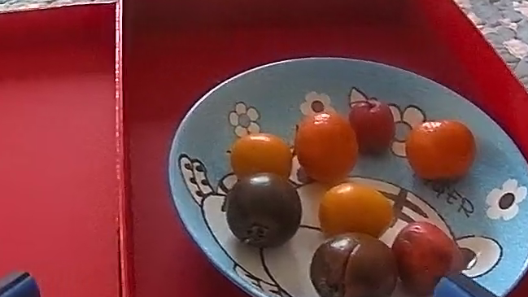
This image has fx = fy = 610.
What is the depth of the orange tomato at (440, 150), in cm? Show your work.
Physical span ≈ 3.3 cm
Edges: (440, 121), (440, 178)
Span in pixels = 178 − 121 = 57 px
Depth = focal length × physical span ÷ span in pixels = 610 × 3.3 ÷ 57 = 35.3 cm
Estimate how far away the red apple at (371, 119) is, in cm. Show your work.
Physical span ≈ 3.4 cm
Edges: (365, 99), (381, 153)
Span in pixels = √((381 − 365)² + (153 − 99)²) = 56 px
Depth = focal length × physical span ÷ span in pixels = 610 × 3.4 ÷ 56 = 37.0 cm
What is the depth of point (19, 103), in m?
0.40
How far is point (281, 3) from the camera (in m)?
0.47
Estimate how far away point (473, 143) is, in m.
0.34
